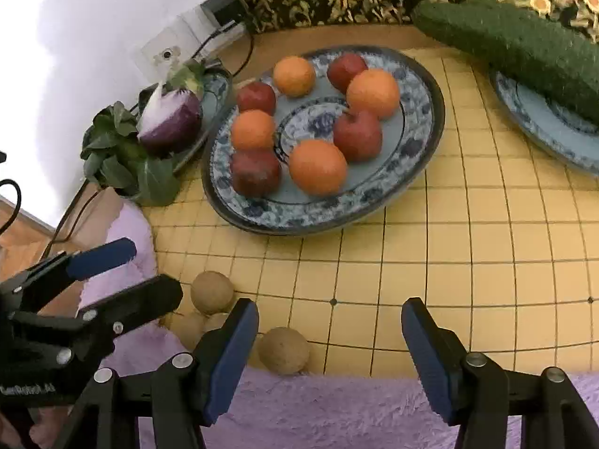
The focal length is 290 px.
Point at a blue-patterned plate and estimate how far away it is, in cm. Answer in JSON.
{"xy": [413, 132], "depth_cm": 16.8}
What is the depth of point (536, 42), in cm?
12.1
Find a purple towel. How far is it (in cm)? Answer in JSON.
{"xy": [303, 448], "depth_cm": 11.0}
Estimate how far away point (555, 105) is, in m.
0.148
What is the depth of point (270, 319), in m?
0.156
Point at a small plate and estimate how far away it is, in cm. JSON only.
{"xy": [559, 130], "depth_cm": 14.1}
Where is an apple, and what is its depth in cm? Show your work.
Position in the image: (358, 132)
Edges: (333, 135), (382, 135)
Span in the image = 382 - 333 = 49 px
True span ~ 2.8 cm
Distance = focal length * true span / span in the image = 290 * 2.8 / 49 = 16.6 cm
